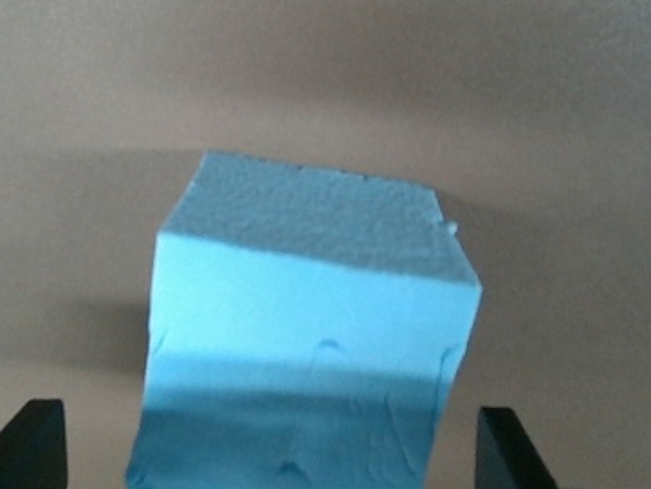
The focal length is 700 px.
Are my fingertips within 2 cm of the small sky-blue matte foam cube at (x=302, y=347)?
Nope.

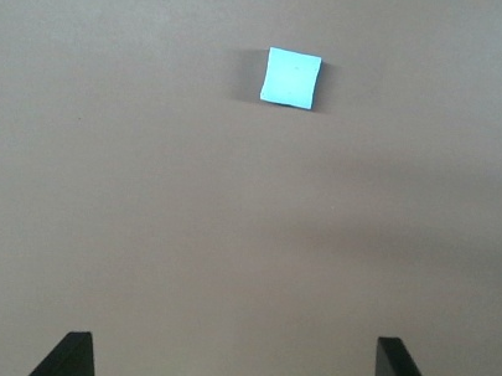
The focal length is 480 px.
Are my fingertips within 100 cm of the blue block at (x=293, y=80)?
Yep.

